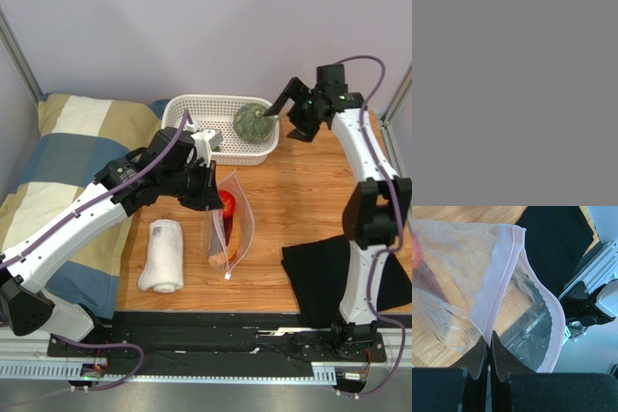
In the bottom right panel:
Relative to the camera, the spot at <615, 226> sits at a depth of 64.1 cm.
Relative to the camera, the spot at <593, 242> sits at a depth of 61.3 cm.
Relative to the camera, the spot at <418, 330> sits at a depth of 34.8 cm.
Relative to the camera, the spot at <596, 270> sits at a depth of 63.8 cm.
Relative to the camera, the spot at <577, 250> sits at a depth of 55.6 cm.
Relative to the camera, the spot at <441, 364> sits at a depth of 38.0 cm.
